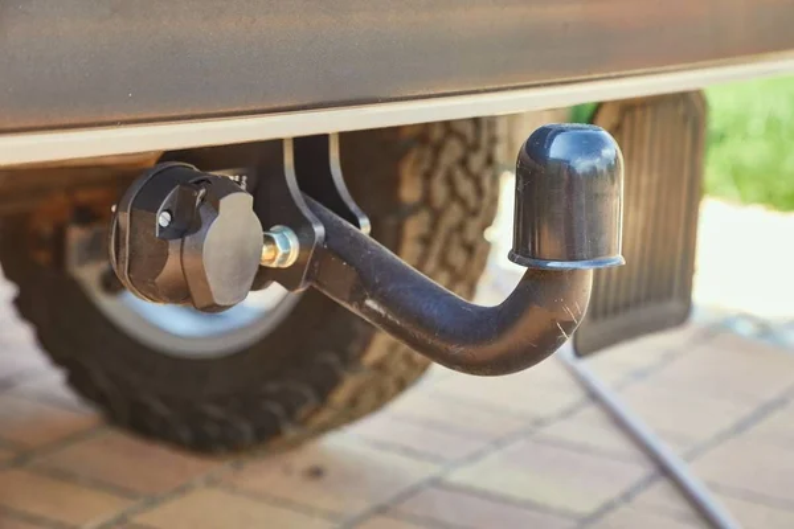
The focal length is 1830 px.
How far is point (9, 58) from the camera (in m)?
0.910
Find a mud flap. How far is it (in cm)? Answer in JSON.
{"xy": [651, 220], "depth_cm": 154.3}
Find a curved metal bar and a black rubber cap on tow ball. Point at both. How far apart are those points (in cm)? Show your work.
Curved metal bar: at (443, 308), depth: about 107.2 cm
Black rubber cap on tow ball: at (568, 199), depth: about 99.3 cm
Gap in the image plane: about 9.0 cm
Depth gap = 107.2 - 99.3 = 7.9 cm
Distance = sqrt(gap in the image plane^2 + depth gap^2) = sqrt(9.0^2 + 7.9^2) = 12.0 cm
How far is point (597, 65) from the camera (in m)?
1.150
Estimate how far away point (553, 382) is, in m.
2.140
